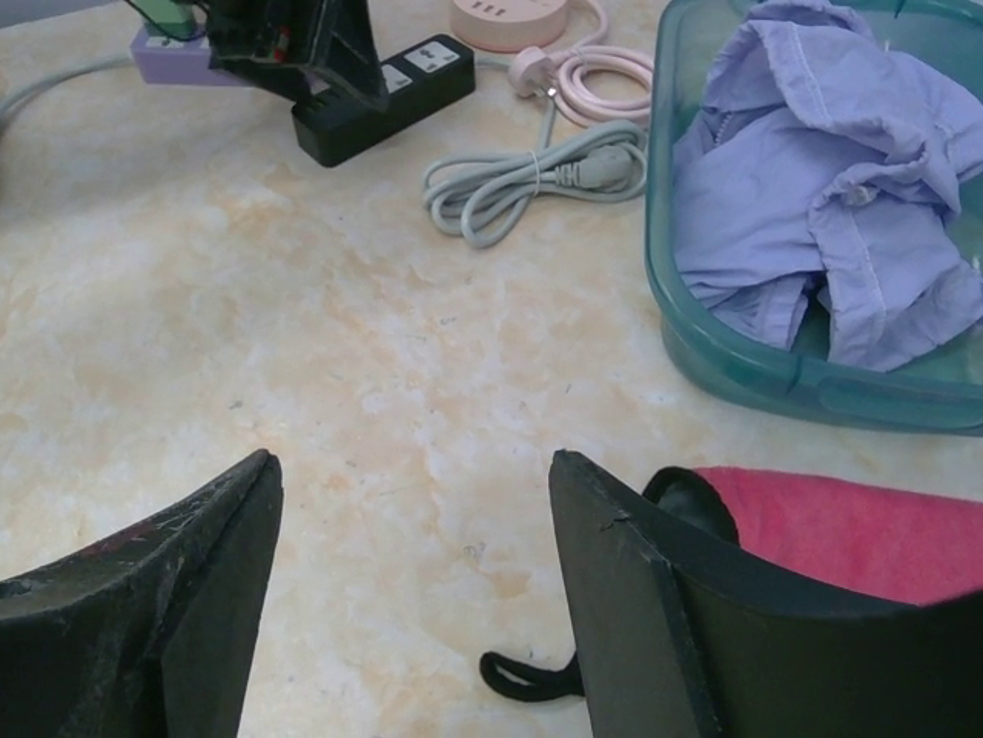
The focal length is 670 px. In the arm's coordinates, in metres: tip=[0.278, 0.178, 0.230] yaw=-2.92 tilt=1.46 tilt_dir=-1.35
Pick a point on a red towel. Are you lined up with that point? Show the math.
Red towel: pixel (905, 546)
Going straight down, the gripper lands at: (428, 658)
Offset right in the picture ≈ 0.243 m
Offset up in the picture ≈ 0.048 m
Picture right, in the arm's axes = (cos(yaw), sin(yaw)) = (cos(-2.92), sin(-2.92)) = (-0.976, -0.220)
Picture up, in the arm's axes = (-sin(yaw), cos(yaw)) = (0.220, -0.976)
Move = offset right * picture right + offset up * picture up = 0.243 * (-0.976, -0.220) + 0.048 * (0.220, -0.976) = (-0.227, -0.100) m
Target = tip + move = (0.278, 0.178) + (-0.227, -0.100) = (0.051, 0.078) m
Length of the move = sqrt((-0.227)^2 + (-0.100)^2) = 0.248 m
Lined up (within 0.02 m)? 0.248 >= 0.02, so no
